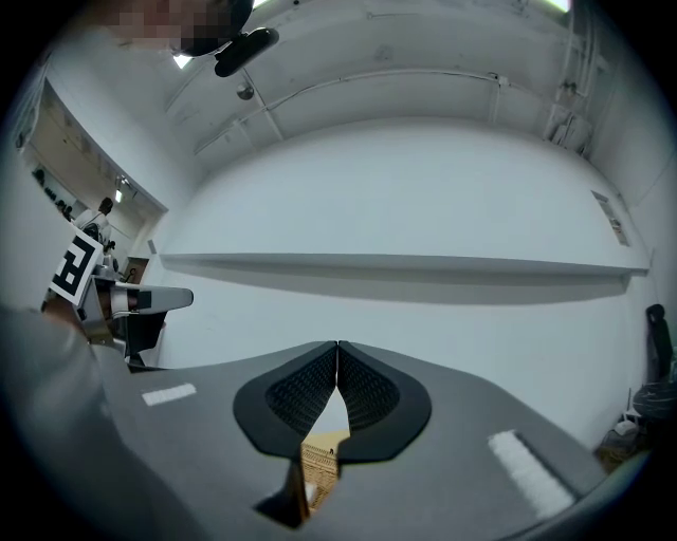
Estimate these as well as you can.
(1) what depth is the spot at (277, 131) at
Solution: 144 centimetres
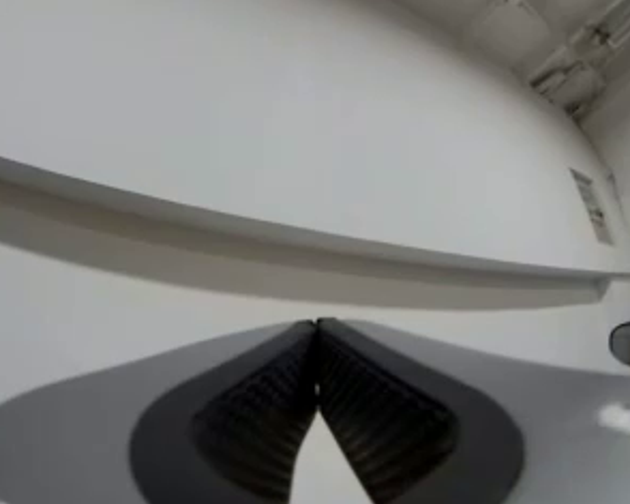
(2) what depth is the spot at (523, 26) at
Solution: 164 centimetres
